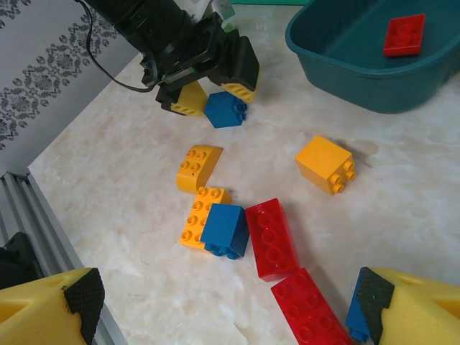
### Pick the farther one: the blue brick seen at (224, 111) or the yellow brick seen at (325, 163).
blue brick

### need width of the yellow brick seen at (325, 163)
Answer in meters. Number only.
0.049

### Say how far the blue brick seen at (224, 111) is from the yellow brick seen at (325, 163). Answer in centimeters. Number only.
14.6

